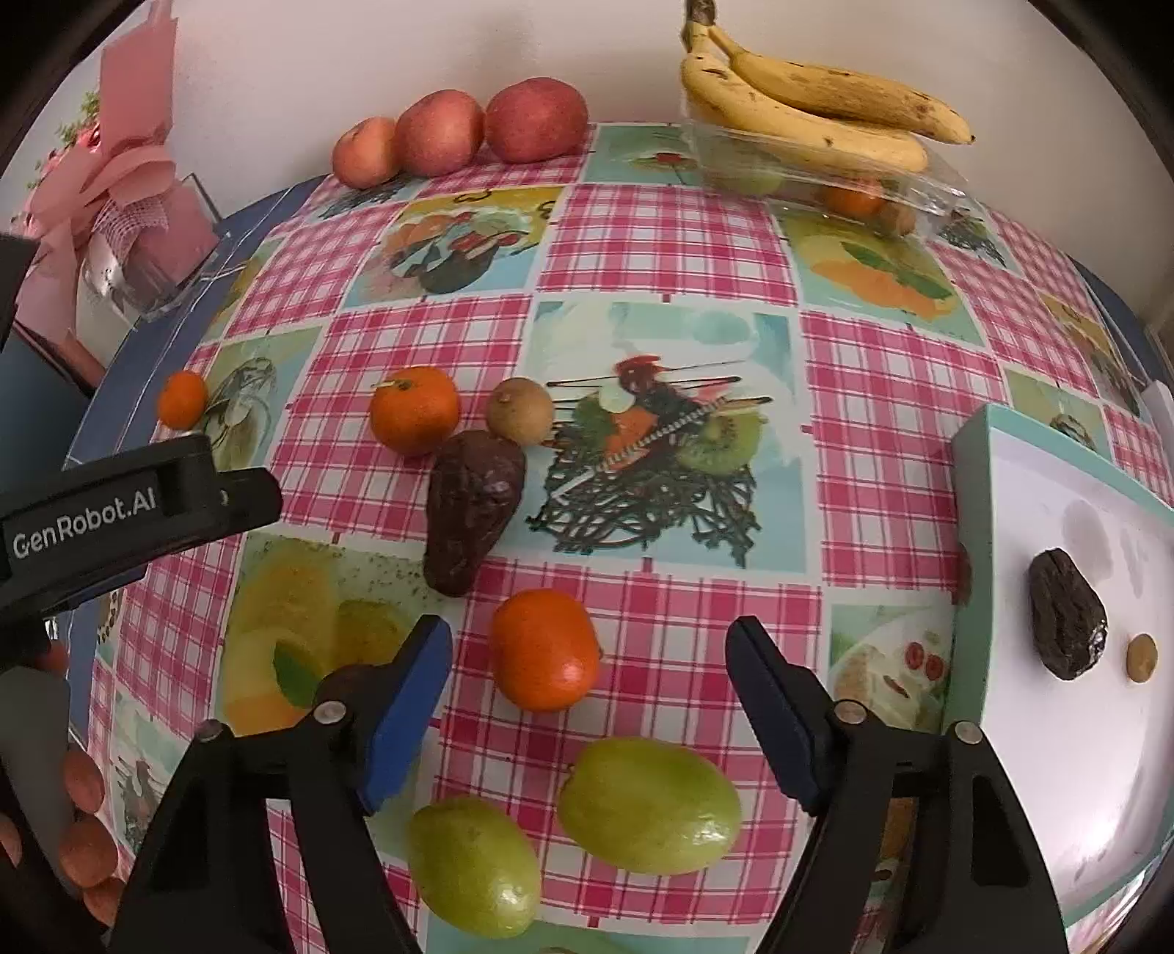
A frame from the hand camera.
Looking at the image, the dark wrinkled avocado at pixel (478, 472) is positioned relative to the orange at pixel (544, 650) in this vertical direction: up.
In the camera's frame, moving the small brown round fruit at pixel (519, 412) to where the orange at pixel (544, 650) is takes 1 cm to the right, 7 cm down and 4 cm back.
